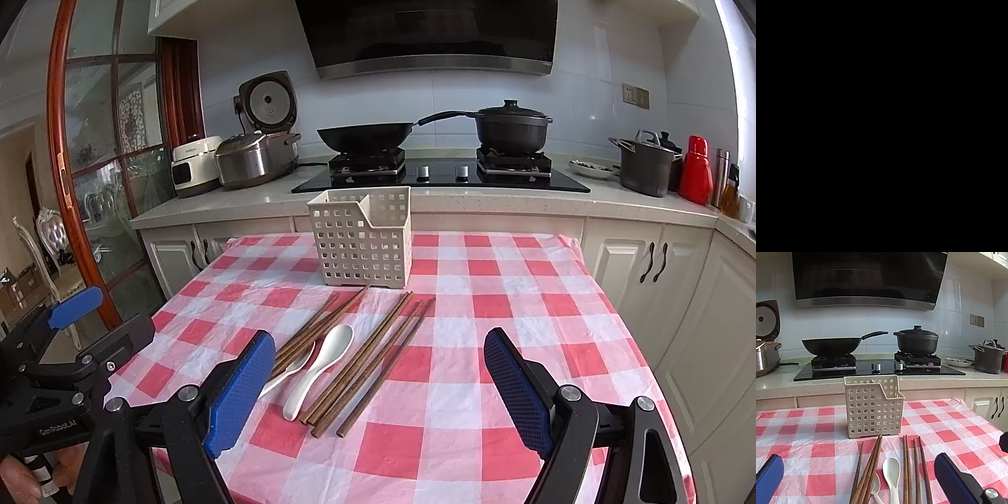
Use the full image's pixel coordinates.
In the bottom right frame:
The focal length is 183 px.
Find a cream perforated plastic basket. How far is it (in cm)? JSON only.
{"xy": [873, 411], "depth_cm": 45.7}
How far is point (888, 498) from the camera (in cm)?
28.7
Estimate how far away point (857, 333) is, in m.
1.16
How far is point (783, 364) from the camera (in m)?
1.08
